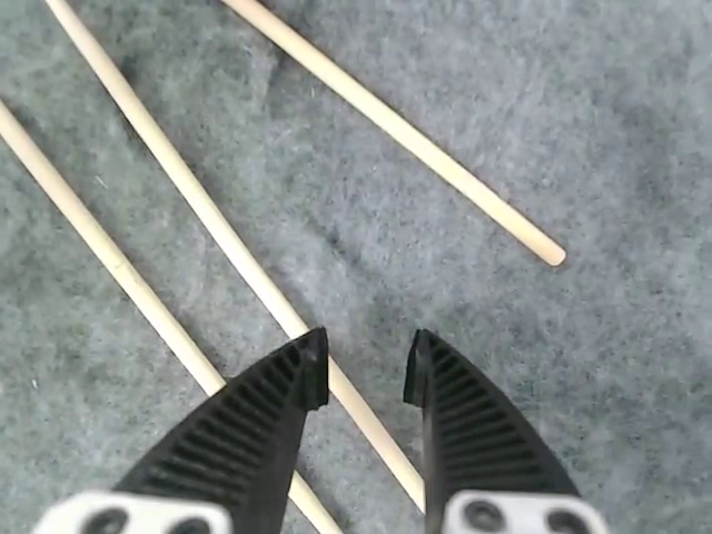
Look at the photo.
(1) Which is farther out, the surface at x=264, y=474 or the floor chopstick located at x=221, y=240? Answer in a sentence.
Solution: Of the pair the surface at x=264, y=474 and the floor chopstick located at x=221, y=240, the one farther out is the floor chopstick located at x=221, y=240.
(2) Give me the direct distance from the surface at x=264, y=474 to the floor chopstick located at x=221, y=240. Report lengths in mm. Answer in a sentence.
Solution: The 3D distance between the surface at x=264, y=474 and the floor chopstick located at x=221, y=240 comes to 75 mm.
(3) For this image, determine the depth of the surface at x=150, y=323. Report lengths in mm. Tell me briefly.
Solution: The surface at x=150, y=323 sits 140 mm from the camera.
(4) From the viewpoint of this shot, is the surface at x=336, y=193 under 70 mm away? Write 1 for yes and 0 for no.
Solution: 0
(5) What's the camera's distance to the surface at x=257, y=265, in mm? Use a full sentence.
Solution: The camera's distance to the surface at x=257, y=265 comes out to 142 mm.
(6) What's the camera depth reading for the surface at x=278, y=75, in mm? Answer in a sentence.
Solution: In camera coordinates, the surface at x=278, y=75 has a depth of 143 mm.
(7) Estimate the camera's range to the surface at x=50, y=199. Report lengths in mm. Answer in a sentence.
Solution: From the lens, the surface at x=50, y=199 is about 141 mm away.
